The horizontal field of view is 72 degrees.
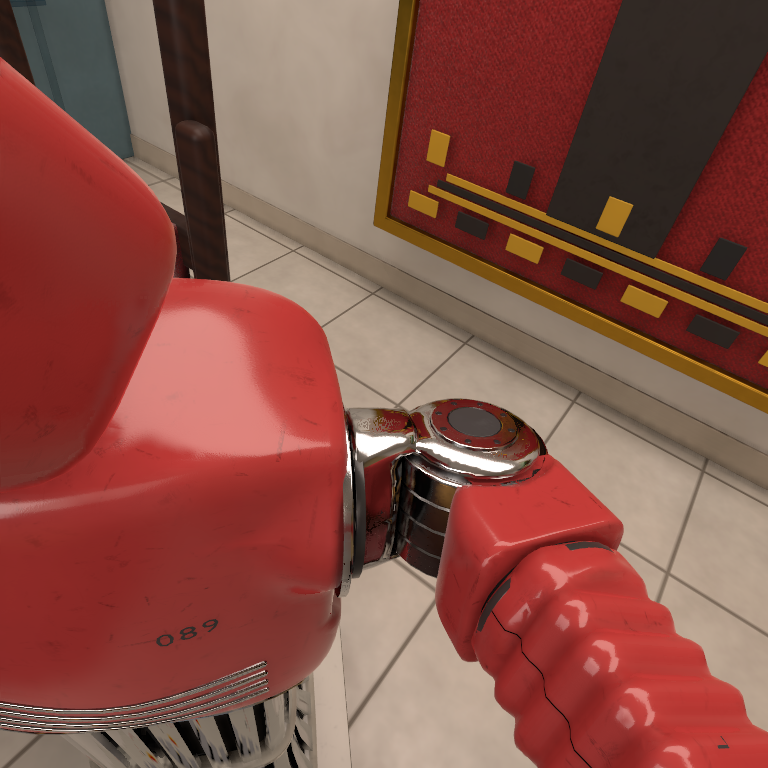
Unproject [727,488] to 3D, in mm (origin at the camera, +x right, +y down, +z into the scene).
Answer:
(1201, 365, 1836)

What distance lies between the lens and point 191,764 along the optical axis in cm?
62.8

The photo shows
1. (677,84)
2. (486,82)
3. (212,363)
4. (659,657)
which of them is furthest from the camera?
(486,82)

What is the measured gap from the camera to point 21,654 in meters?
0.307

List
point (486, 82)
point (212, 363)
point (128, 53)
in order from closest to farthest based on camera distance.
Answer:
point (212, 363) → point (486, 82) → point (128, 53)

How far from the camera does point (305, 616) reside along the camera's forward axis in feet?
1.249

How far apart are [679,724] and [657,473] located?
186.5 cm

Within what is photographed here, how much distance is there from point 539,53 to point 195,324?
1.521m

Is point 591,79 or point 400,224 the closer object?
point 591,79

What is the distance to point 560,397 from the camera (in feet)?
6.786

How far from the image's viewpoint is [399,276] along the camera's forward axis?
7.763ft

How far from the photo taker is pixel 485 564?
26.2 centimetres

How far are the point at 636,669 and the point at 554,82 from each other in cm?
159.5

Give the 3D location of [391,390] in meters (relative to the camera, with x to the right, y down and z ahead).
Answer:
(0.028, 0.025, 1.980)

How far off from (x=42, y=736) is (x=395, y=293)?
1.927 metres

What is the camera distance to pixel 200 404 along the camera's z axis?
26.8cm

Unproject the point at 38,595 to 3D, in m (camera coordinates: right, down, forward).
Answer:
(-0.173, 0.106, 0.264)

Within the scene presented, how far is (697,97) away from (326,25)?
4.488 ft

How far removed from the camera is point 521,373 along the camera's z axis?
84.40 inches

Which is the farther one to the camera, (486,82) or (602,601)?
(486,82)

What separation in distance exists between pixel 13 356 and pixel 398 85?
185.1cm

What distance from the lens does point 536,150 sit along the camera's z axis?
5.141 feet

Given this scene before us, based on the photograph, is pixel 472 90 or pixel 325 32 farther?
pixel 325 32
